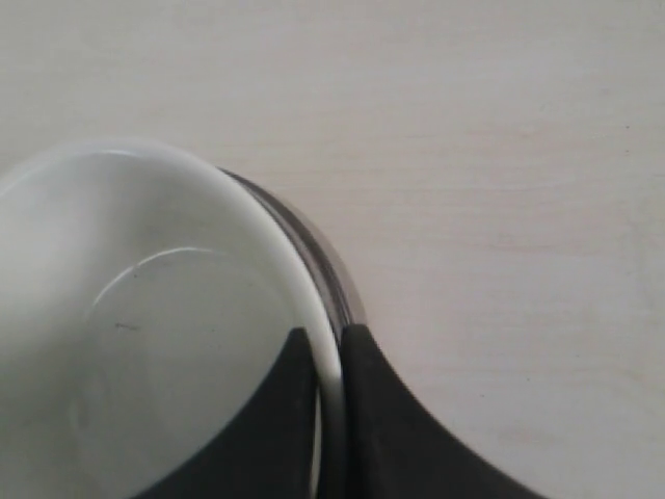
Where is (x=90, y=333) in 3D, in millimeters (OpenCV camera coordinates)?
(-74, 32, 158)

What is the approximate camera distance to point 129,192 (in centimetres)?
14.1

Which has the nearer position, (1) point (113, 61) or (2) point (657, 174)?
(2) point (657, 174)

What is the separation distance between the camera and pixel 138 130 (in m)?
0.259

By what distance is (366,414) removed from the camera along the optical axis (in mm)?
79

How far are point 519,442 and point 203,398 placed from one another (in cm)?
10.7

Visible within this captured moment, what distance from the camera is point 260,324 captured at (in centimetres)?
14.8

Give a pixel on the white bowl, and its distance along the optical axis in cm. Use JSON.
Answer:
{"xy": [135, 333], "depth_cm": 15.6}

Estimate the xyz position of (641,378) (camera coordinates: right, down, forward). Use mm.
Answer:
(98, 47, 163)

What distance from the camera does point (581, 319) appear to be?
0.562 ft

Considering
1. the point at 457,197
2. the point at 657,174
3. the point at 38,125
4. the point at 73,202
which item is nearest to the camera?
the point at 73,202

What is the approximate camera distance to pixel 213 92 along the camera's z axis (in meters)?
0.241

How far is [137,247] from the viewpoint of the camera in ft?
0.512

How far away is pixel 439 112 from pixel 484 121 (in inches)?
0.69

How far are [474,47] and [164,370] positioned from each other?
0.509ft

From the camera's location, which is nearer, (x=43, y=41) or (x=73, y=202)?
(x=73, y=202)

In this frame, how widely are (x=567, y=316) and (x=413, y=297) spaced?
53mm

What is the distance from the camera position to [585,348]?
0.170 metres
